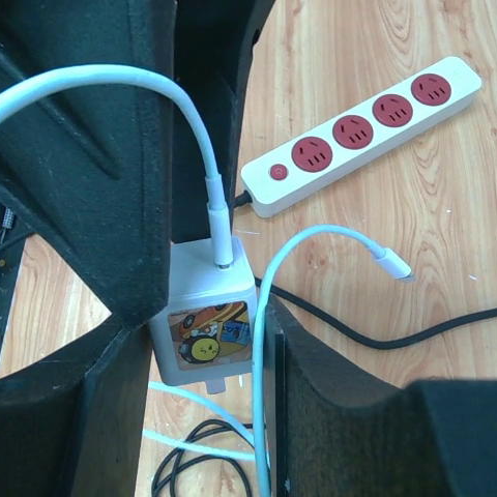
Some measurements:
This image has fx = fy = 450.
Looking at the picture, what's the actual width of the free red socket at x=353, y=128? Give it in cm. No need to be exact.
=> 4
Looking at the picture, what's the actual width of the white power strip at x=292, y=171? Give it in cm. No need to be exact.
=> 5
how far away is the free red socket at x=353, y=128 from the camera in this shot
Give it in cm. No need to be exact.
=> 41
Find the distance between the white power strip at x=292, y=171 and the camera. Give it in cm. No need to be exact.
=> 40
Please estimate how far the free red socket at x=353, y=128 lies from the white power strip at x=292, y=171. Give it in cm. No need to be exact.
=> 7
